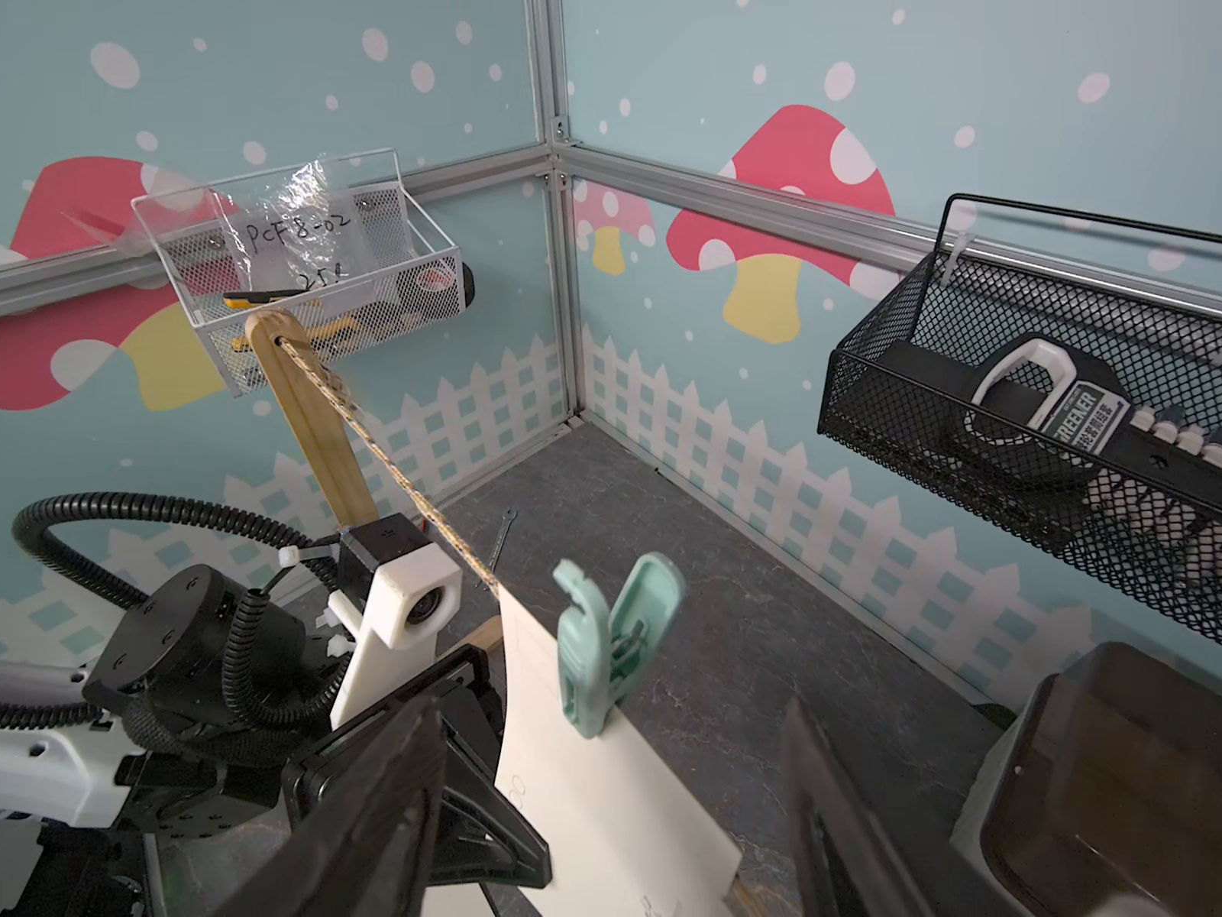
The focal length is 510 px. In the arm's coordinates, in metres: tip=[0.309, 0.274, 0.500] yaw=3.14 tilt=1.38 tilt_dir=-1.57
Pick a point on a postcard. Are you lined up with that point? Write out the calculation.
Postcard: at (598, 793)
Spot straight below the gripper: (611, 904)
Offset right in the image: about -0.004 m
Offset up in the image: about 0.023 m
Image right, in the arm's axes = (cos(yaw), sin(yaw)) = (cos(3.14), sin(3.14)) = (-1.000, 0.002)
Image up, in the arm's axes = (-sin(yaw), cos(yaw)) = (-0.002, -1.000)
Move = offset right * image right + offset up * image up = -0.004 * (-1.000, 0.002) + 0.023 * (-0.002, -1.000) = (0.004, -0.023) m
New position = tip + move = (0.309, 0.274) + (0.004, -0.023) = (0.313, 0.251) m
Length of the move = sqrt(0.004^2 + (-0.023)^2) = 0.023 m
Lined up (within 0.02 m)? 0.023 >= 0.02, so no
